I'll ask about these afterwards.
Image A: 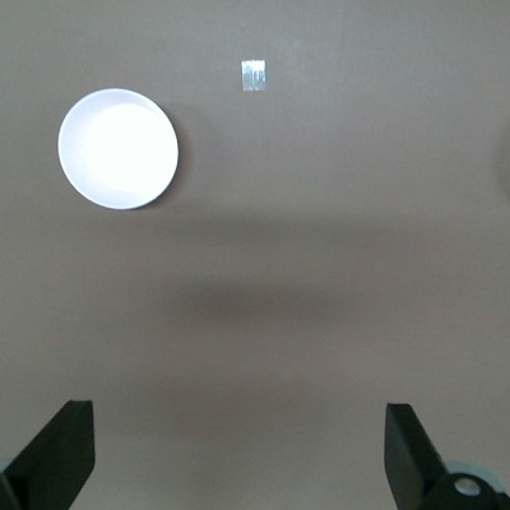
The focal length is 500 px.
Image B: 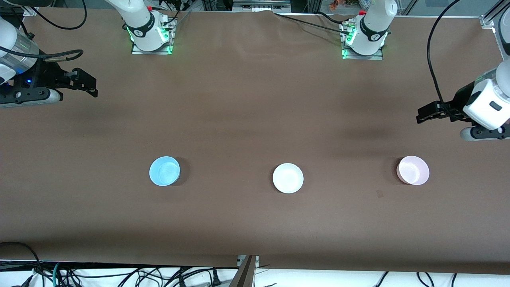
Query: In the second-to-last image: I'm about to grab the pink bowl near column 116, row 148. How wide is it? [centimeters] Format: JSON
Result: {"value_cm": 12.6}
